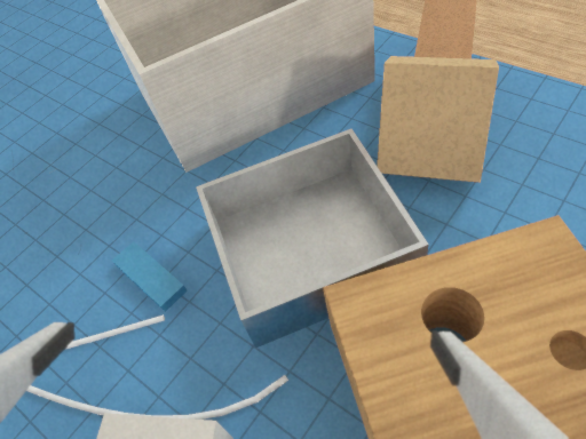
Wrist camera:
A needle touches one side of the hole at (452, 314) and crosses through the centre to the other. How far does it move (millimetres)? 33
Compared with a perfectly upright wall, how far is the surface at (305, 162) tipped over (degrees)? 0
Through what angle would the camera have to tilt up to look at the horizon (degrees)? 53
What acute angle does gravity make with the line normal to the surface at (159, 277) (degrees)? 0
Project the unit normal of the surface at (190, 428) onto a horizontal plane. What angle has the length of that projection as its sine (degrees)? 0
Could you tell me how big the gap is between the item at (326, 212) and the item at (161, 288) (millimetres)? 33
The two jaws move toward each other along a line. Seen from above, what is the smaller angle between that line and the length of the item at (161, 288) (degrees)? 42
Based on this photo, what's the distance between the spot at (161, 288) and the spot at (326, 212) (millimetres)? 134
